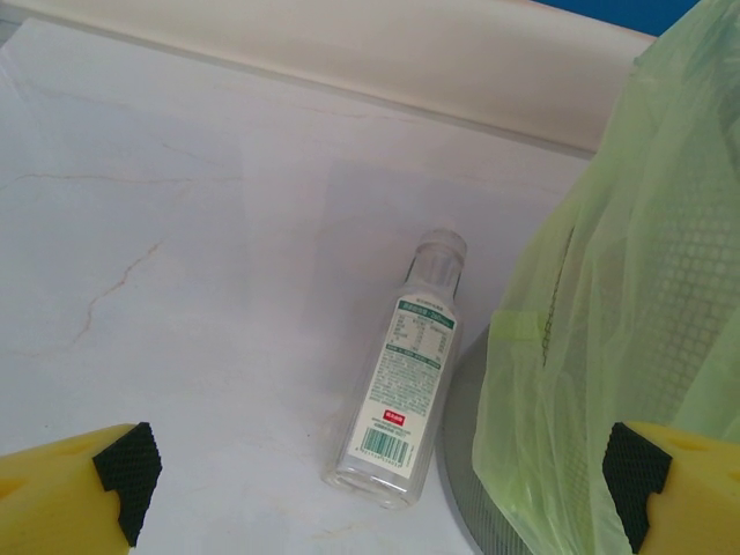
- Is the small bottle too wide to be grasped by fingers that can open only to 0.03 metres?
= Yep.
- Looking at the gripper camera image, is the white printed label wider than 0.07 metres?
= Nope.
